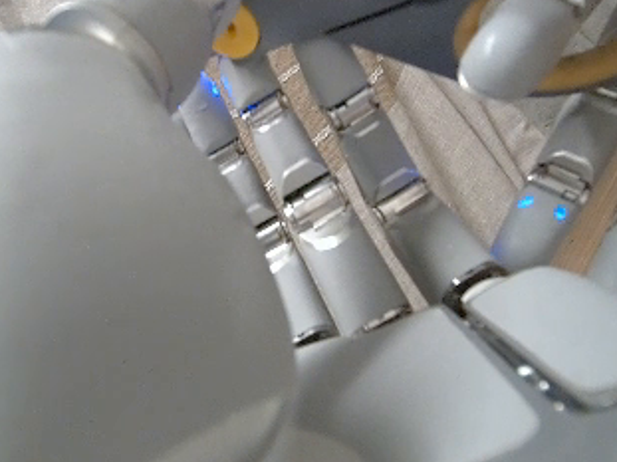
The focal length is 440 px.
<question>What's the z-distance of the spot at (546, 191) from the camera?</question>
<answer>0.129 m</answer>
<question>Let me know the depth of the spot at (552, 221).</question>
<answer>0.127 m</answer>
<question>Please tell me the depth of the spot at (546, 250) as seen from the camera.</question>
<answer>0.127 m</answer>
